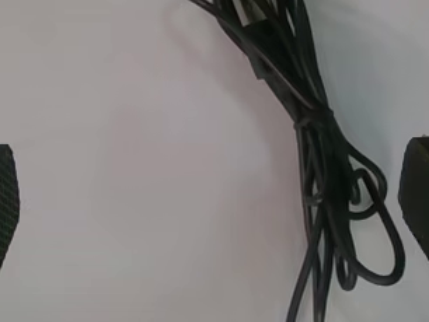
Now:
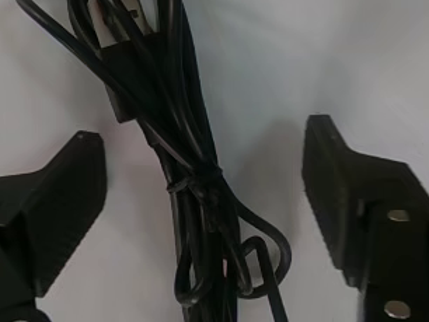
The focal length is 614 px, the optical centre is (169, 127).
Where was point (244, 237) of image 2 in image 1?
[353, 166]
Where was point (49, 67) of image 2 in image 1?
[202, 51]
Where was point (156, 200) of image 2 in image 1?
[283, 147]
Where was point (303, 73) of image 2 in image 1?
[390, 50]
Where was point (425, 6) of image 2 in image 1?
out of view
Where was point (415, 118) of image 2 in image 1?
out of view
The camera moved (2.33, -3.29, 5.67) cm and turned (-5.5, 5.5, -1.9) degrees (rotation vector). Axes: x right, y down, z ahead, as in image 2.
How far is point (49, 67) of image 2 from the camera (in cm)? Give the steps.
In image 1: (202, 51)
Lens distortion: small
Corrected for the turn = (202, 51) rotated by (5.5, -5.5, 1.9) degrees = (147, -10)
Parallax in x = 147 - 49 = 98 px
Pixels from centre = 147 - 169 = -22 px
Depth = (focal length × move right - pixels from centre × move ahead) / parallax = (614 × 2.33 - (-22) × 5.67) / 98 = (1430.62 - (-124.74)) / 98 = 1555.36 / 98 = 15.9 cm
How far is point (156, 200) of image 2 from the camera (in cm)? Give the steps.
In image 1: (283, 147)
Lens distortion: small
Corrected for the turn = (283, 147) rotated by (5.5, -5.5, 1.9) degrees = (223, 91)
Parallax in y = 91 - 200 = -109 px
Pixels from centre = 91 - 127 = -36 px
Depth = (focal length × move down - pixels from centre × move ahead) / parallax = (614 × (-3.29) - (-36) × 5.67) / (-109) = (-2020.06 - (-204.12)) / (-109) = -1815.94 / (-109) = 16.7 cm
